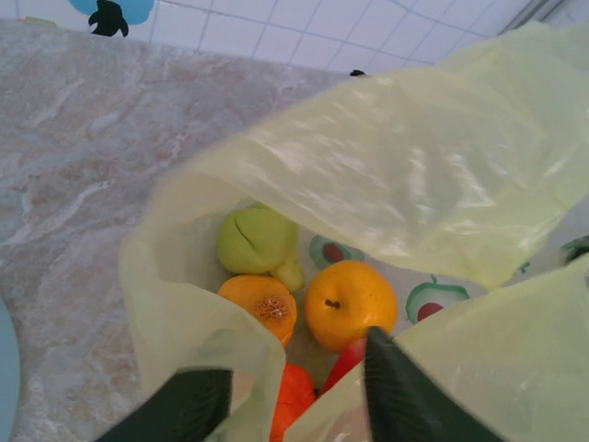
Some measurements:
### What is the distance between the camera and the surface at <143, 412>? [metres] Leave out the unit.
0.057

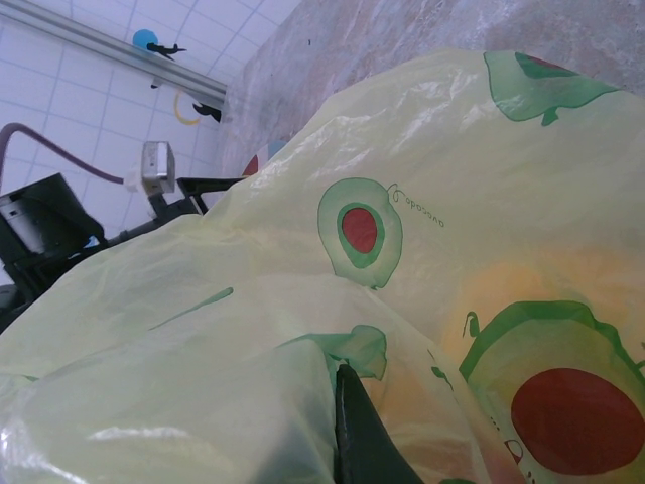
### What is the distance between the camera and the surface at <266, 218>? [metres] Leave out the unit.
0.211

